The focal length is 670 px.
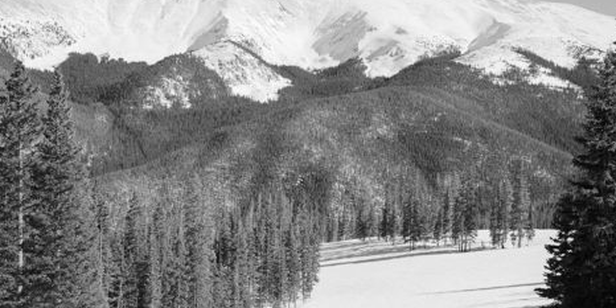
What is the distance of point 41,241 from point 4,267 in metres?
1.97

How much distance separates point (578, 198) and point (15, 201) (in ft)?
81.1

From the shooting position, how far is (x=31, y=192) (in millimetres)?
31315

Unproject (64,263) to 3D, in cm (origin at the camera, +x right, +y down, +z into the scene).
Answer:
(-1109, 501, 3133)

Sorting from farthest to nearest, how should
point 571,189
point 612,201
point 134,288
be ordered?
1. point 134,288
2. point 571,189
3. point 612,201

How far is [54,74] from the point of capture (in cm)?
3148

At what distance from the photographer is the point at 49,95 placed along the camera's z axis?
104ft

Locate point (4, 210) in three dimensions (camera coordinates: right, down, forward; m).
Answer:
(-13.46, 2.54, 30.78)

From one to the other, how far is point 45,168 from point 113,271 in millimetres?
37704

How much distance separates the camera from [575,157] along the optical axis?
94.4ft

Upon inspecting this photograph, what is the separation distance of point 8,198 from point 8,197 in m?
0.08

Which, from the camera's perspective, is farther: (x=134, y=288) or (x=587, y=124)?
(x=134, y=288)

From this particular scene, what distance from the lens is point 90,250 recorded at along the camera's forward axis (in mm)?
32274

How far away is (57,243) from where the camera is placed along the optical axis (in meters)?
31.0

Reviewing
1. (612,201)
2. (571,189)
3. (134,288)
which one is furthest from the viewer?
(134,288)

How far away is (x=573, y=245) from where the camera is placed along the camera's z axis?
28719 millimetres

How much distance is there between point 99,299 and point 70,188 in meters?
5.87

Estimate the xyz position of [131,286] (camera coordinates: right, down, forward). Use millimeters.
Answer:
(-19452, 14649, 75501)

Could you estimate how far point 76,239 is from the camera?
31.4 m

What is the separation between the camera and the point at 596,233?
26.7 metres

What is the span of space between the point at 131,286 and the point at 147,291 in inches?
283

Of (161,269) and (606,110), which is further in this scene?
(161,269)

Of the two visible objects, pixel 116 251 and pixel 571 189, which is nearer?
pixel 571 189
